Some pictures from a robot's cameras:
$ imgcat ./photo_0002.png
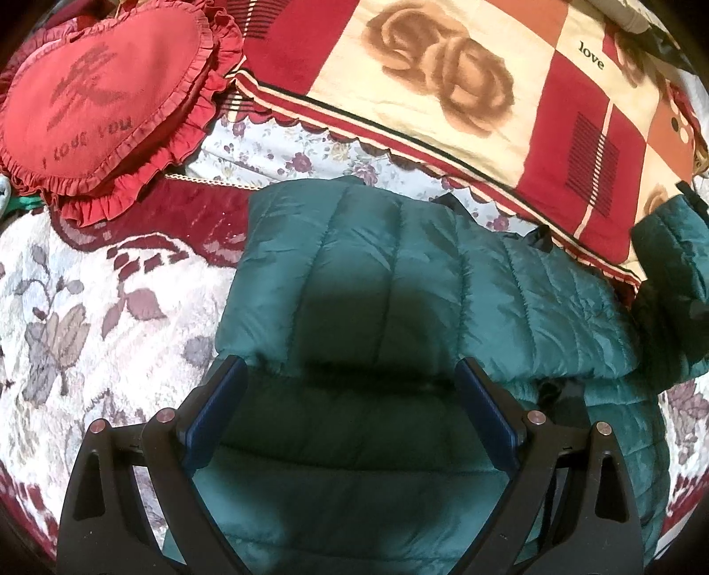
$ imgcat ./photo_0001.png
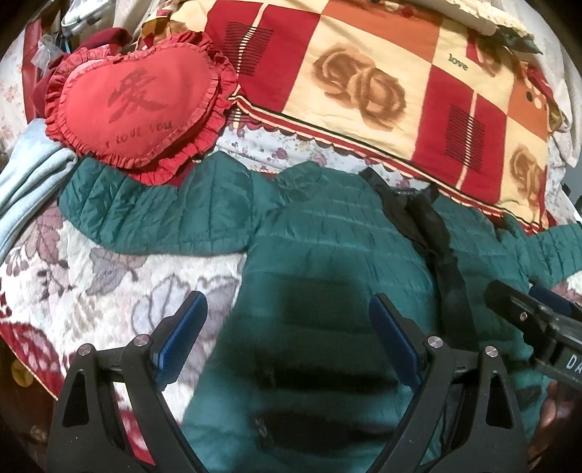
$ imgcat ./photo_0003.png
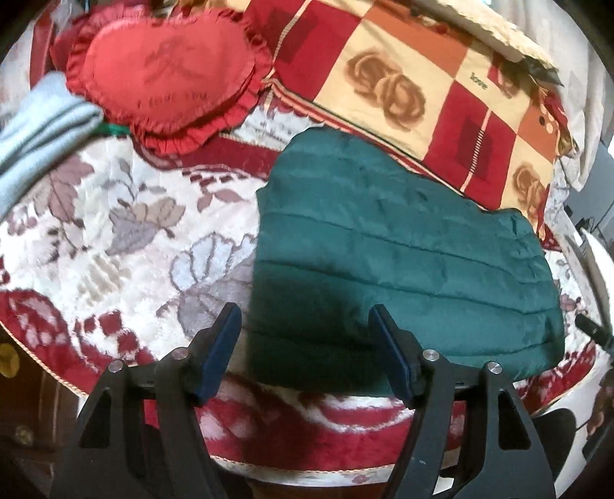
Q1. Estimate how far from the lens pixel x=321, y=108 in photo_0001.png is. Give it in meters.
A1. 0.375 m

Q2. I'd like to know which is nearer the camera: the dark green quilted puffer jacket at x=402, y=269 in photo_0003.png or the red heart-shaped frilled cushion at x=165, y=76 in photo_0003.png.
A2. the dark green quilted puffer jacket

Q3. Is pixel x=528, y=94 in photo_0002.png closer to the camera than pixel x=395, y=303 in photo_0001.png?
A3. no

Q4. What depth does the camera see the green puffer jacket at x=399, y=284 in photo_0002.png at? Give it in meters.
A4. 0.157 m

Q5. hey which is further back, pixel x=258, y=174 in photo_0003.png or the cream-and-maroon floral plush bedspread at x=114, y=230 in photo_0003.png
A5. pixel x=258, y=174 in photo_0003.png

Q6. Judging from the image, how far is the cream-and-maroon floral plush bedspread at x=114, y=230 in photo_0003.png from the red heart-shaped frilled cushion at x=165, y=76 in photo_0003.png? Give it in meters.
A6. 0.284 m

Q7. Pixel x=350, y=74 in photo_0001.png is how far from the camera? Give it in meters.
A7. 0.346 m

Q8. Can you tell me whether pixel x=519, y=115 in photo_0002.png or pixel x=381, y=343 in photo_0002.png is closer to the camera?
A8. pixel x=381, y=343 in photo_0002.png

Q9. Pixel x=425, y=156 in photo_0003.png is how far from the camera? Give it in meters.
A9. 0.445 m

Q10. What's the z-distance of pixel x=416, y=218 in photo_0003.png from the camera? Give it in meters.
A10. 0.190 m

